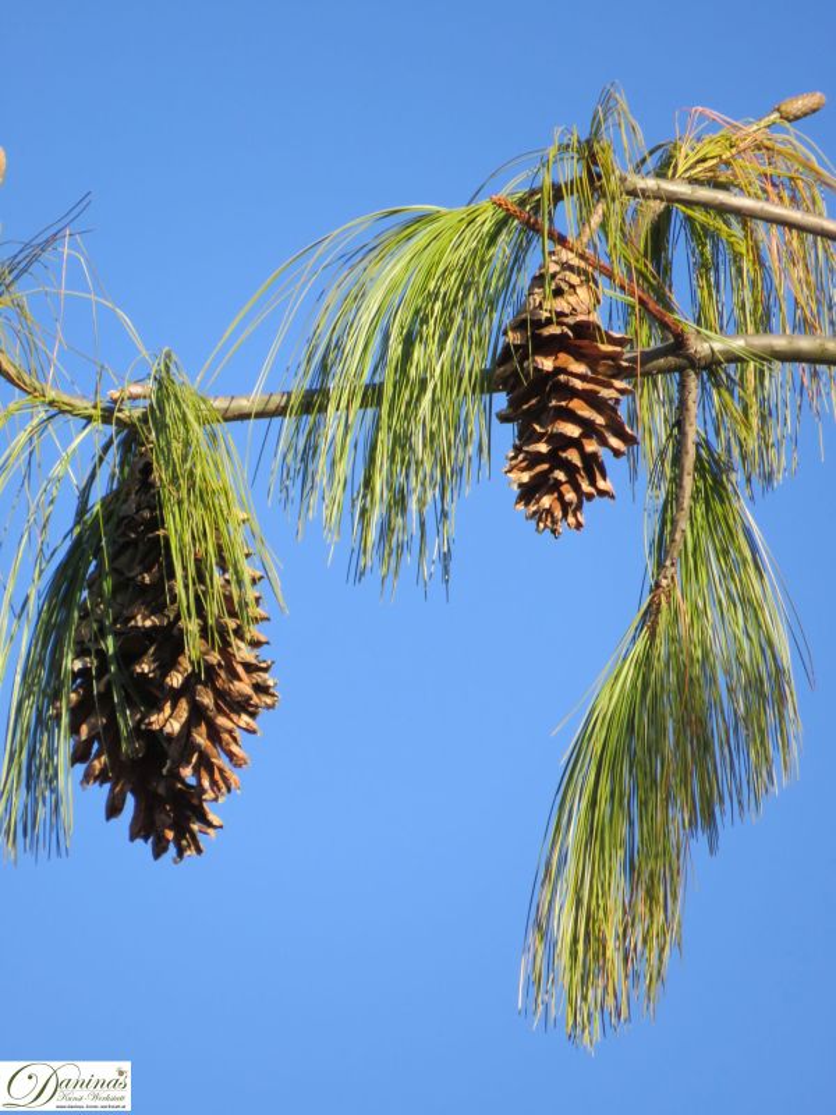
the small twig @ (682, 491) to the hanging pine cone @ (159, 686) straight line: 0.3 metres.
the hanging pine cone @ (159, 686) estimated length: 0.2 metres.
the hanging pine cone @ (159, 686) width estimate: 0.1 metres.
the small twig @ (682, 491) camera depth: 1.6 metres.
